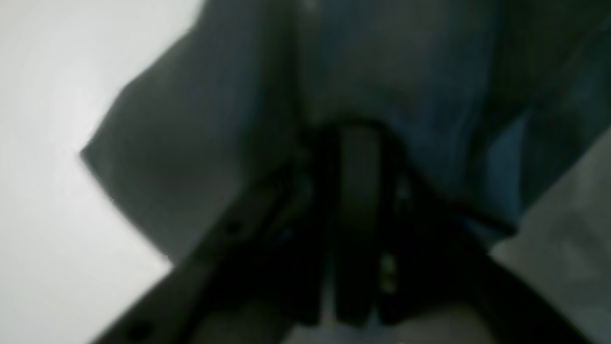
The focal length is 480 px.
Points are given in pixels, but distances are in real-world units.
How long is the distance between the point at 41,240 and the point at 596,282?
209mm

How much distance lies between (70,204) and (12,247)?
25 millimetres

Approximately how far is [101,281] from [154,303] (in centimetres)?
11.3

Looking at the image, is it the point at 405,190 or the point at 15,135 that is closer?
the point at 405,190

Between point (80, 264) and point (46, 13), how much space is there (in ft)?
0.265

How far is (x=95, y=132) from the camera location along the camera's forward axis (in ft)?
0.479

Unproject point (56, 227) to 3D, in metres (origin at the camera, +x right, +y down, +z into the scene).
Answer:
(-0.081, 0.018, 0.162)

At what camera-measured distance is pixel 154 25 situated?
5.56 inches

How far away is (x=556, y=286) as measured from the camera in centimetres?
18.7

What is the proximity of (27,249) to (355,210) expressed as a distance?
0.400 ft

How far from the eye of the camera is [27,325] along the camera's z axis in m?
0.175

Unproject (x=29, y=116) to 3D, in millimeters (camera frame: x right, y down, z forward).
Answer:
(-81, -16, 149)

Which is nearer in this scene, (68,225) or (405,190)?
(405,190)

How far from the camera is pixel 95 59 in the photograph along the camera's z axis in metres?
0.144

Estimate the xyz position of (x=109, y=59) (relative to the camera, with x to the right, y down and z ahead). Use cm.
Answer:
(-5.6, -3.3, 14.4)

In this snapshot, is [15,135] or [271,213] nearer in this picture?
[271,213]

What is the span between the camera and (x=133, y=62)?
0.144 metres

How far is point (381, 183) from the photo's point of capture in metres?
0.100

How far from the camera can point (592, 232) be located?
0.178 metres

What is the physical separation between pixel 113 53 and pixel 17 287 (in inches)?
3.48

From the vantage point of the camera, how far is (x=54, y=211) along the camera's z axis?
160mm
